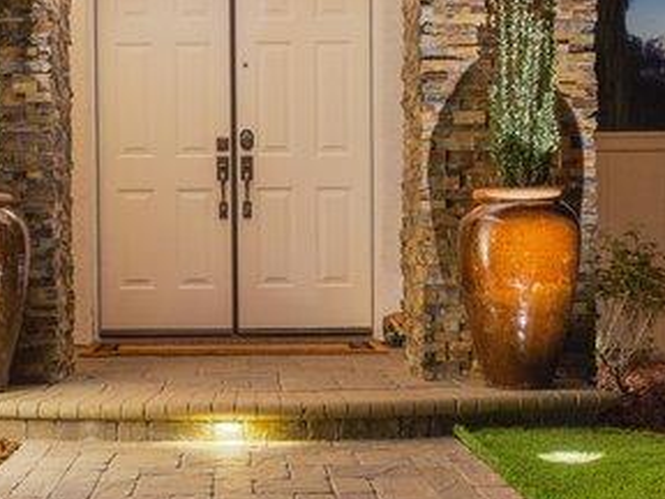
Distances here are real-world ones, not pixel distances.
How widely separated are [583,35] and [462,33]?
599 millimetres

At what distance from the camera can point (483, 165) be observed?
23.3 feet

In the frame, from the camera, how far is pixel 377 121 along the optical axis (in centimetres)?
896

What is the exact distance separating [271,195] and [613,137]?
2303 millimetres

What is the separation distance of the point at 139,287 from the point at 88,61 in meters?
1.50

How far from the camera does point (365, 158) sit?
907cm

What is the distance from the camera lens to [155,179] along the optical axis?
903 cm

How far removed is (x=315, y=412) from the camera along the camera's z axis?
621 centimetres

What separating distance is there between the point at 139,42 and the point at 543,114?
10.8 ft

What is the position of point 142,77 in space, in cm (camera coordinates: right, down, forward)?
(-124, -112, 900)

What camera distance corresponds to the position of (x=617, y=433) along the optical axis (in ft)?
20.6

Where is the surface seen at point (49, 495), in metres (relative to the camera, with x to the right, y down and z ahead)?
(-1.04, 0.91, 5.01)

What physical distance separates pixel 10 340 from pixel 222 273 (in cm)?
262

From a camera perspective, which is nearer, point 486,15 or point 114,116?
point 486,15

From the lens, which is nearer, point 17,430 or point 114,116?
point 17,430

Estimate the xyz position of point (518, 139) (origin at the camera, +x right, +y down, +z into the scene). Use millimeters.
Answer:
(887, -523, 6698)

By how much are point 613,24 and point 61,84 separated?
16.8 m

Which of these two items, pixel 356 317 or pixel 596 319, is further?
pixel 356 317

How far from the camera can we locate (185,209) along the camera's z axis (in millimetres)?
9043

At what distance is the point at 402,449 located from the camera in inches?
237

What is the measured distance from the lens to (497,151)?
22.1 ft
